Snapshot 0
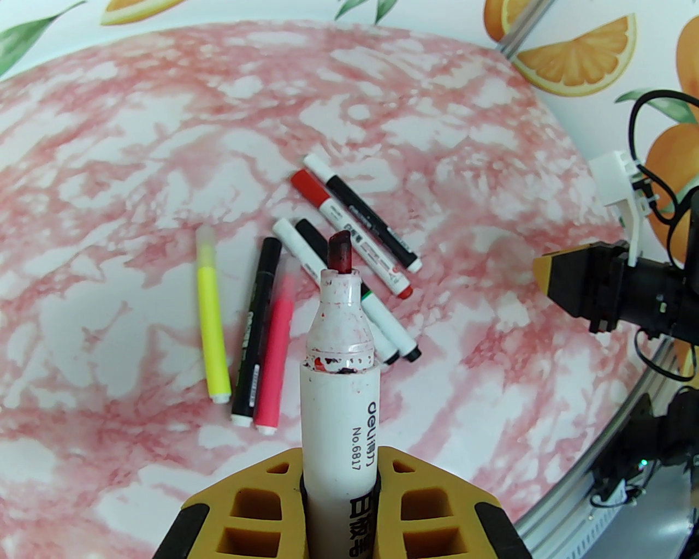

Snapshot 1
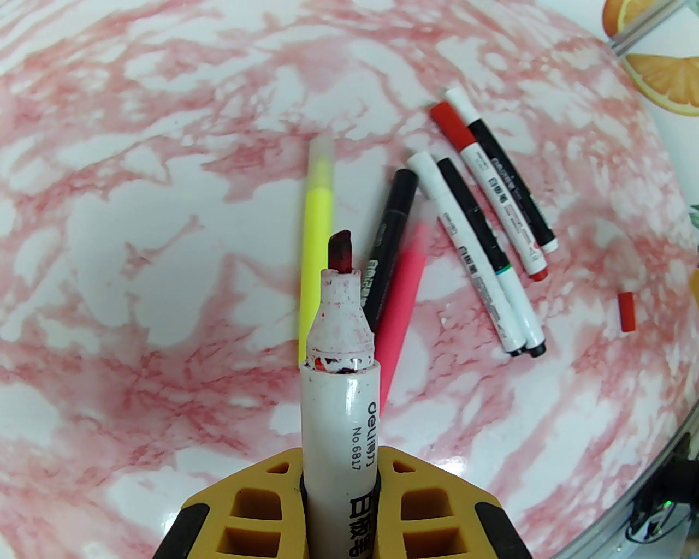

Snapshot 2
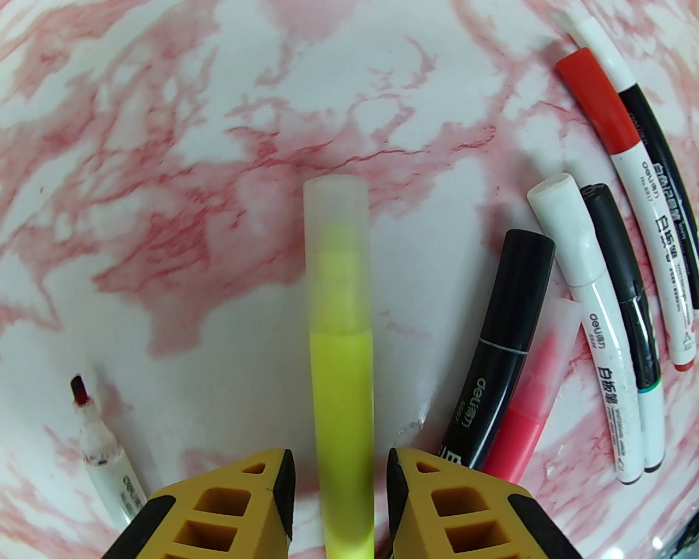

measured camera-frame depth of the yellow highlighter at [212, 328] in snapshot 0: 24.8cm
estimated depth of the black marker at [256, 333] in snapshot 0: 25.3cm
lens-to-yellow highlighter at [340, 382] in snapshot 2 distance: 8.3cm
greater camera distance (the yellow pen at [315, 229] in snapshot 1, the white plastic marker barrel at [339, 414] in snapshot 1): The yellow pen
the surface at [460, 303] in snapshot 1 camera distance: 22.1cm
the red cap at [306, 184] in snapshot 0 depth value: 31.6cm
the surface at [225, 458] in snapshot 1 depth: 16.6cm
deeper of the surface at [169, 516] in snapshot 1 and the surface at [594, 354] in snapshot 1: The surface at [594, 354] in snapshot 1
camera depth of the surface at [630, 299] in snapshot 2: 9.0cm
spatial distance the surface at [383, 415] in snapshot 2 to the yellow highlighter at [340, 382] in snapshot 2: 2.4cm
